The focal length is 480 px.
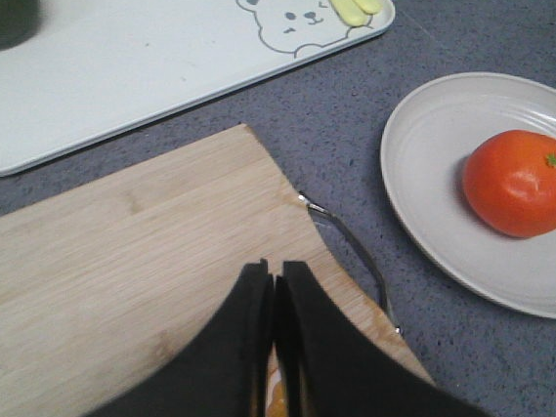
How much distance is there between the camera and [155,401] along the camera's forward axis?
6.5cm

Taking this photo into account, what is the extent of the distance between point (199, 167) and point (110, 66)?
12.8cm

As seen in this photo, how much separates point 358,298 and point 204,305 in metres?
0.089

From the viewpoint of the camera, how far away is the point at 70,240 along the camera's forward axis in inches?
11.31

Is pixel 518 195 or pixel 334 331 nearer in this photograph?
pixel 334 331

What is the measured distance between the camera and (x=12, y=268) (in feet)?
0.906

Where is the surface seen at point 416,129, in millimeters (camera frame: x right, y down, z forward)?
(106, -60, 363)

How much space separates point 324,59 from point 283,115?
0.075 metres

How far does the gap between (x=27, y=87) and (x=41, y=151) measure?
65mm

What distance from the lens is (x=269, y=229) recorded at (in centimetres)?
30.0

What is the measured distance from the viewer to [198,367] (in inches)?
2.94

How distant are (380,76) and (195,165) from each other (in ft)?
0.601

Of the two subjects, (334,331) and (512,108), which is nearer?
(334,331)

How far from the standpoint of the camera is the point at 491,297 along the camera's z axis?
28.3 cm

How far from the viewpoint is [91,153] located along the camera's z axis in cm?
33.5

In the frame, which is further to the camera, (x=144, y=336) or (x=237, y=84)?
(x=237, y=84)

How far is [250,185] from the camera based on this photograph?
12.39 inches

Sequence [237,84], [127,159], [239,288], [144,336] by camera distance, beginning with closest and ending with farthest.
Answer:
[239,288], [144,336], [127,159], [237,84]

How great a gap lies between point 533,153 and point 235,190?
186 millimetres

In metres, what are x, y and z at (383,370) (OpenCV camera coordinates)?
(0.016, 0.024, 0.074)

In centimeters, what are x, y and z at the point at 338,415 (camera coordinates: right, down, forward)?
(0.8, 2.6, 6.2)

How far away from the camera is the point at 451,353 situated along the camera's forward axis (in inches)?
11.50

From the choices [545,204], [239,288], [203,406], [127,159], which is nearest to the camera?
[203,406]
